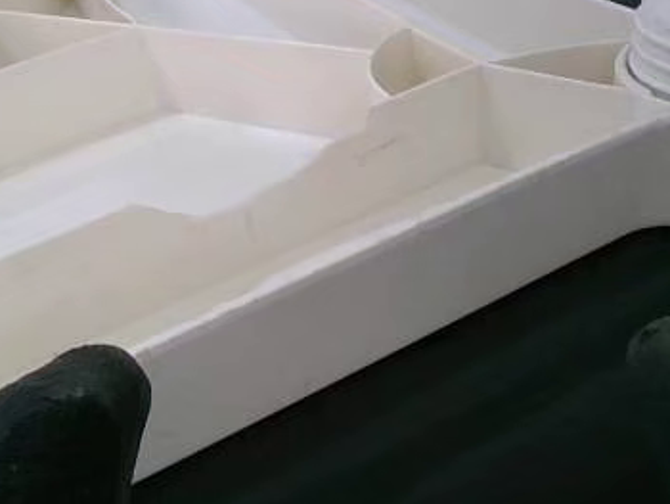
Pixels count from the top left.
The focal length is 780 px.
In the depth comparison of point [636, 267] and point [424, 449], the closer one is point [424, 449].
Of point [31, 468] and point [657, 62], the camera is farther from point [657, 62].
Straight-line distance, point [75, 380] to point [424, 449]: 0.110 metres.
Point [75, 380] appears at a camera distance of 0.083 metres.
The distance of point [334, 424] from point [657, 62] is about 0.125 metres.
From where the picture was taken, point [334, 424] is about 0.185 metres away.
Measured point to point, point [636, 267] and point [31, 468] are 0.177 metres apart.
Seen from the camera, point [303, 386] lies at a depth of 0.185 metres.
